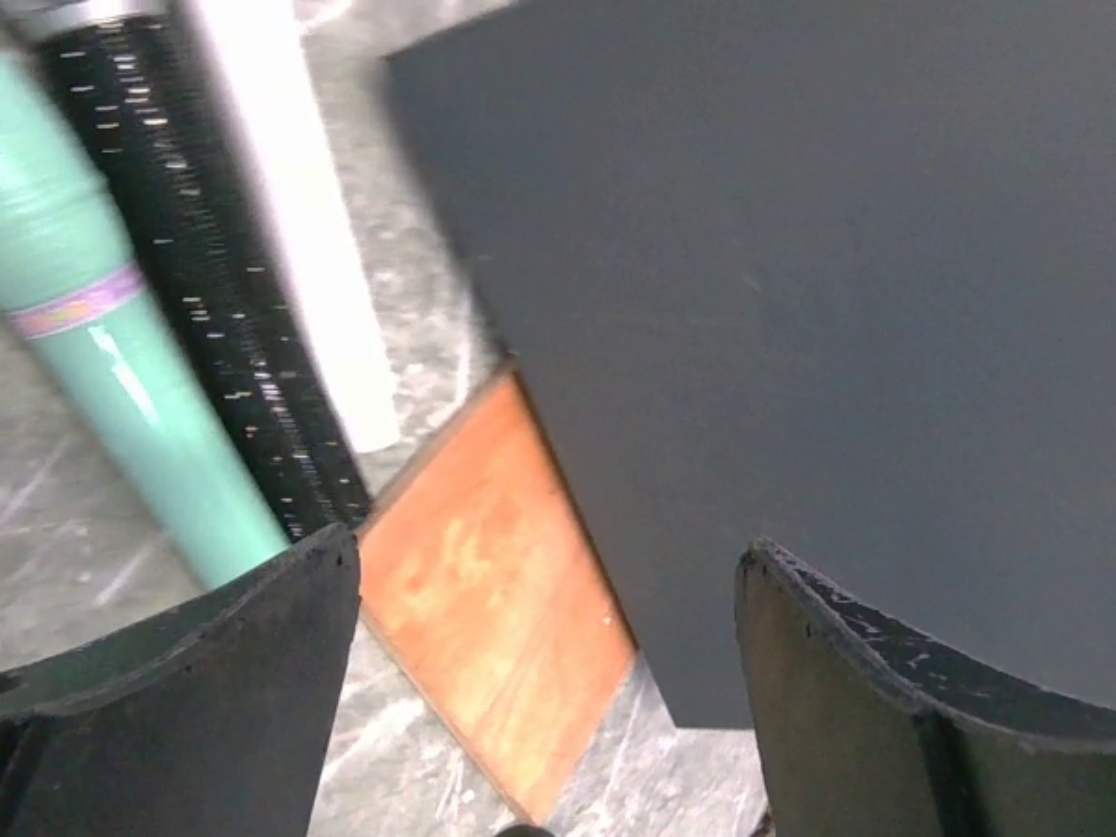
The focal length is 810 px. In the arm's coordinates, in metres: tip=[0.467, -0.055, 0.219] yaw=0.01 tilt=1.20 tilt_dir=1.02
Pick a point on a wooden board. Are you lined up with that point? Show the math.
Wooden board: at (491, 614)
Going straight down, the gripper lands at: (85, 506)
Offset right in the picture ≈ 0.193 m
Offset up in the picture ≈ -0.061 m
Picture right, in the arm's axes = (cos(yaw), sin(yaw)) = (cos(0.01), sin(0.01)) = (1.000, 0.010)
Picture up, in the arm's axes = (-sin(yaw), cos(yaw)) = (-0.010, 1.000)
Move = offset right × picture right + offset up × picture up = 0.193 × (1.000, 0.010) + (-0.061) × (-0.010, 1.000) = (0.194, -0.059) m
Goal = tip + move = (0.467, -0.055) + (0.194, -0.059) = (0.661, -0.114) m
Distance to move = √(0.194² + (-0.059)²) = 0.203 m
Lined up (within 0.02 m)? 0.203 ≥ 0.02, so no
